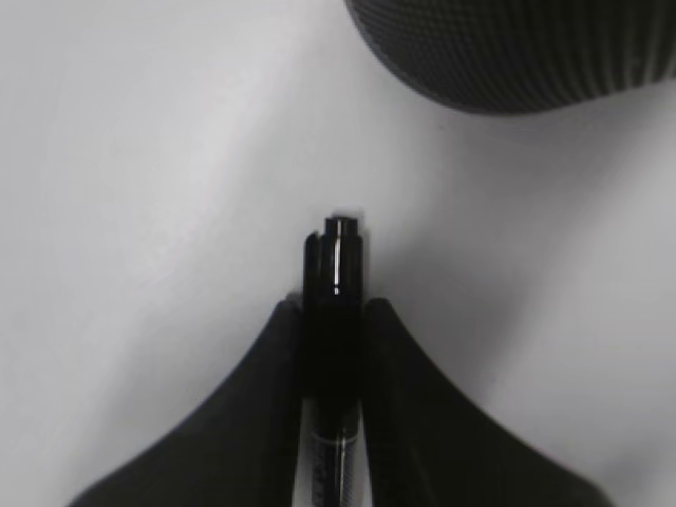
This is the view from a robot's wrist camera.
Query: i need the depth for the point at 372,125
A) 16.3 cm
B) 11.3 cm
C) 5.4 cm
D) 7.8 cm
Result: B
Query: What's the depth of the point at 560,292 in this frame?
A) 25.4 cm
B) 11.9 cm
C) 5.5 cm
D) 2.6 cm
Result: B
Query: Say the depth of the point at 81,480.
A) 101.6 cm
B) 24.8 cm
C) 12.3 cm
D) 50.2 cm
Result: C
Query: Depth reading at the point at 641,324?
A) 12.0 cm
B) 35.1 cm
C) 20.5 cm
D) 59.9 cm
Result: A
Query: Say how far the point at 372,125 is from the point at 143,224.
A) 11.9 cm
B) 25.7 cm
C) 5.5 cm
D) 2.5 cm
Result: C
Query: From where this photo was taken, how far away is the point at 143,224?
A) 11.5 cm
B) 19.7 cm
Result: A
Query: What's the depth of the point at 112,107 in this frame?
A) 5.5 cm
B) 11.1 cm
Result: B
Query: How far into the scene is the point at 519,276, counting from the camera?
A) 23.5 cm
B) 3.0 cm
C) 11.8 cm
D) 5.9 cm
Result: C
